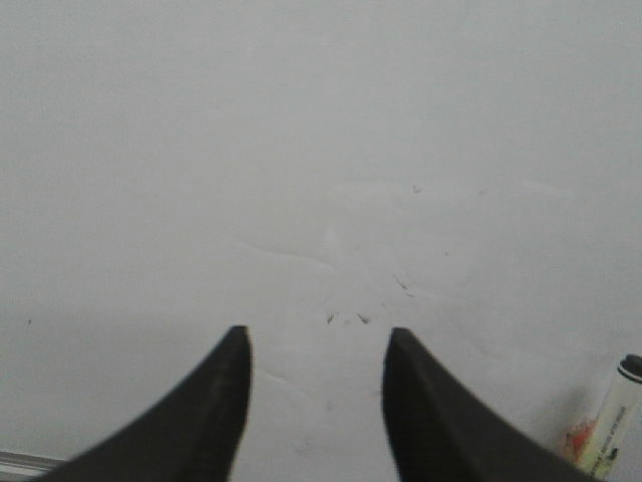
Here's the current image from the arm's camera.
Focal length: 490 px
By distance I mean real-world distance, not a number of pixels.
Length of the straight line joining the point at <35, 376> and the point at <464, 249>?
0.233 meters
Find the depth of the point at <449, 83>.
0.225 meters
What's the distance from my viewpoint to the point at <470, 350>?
0.266 meters
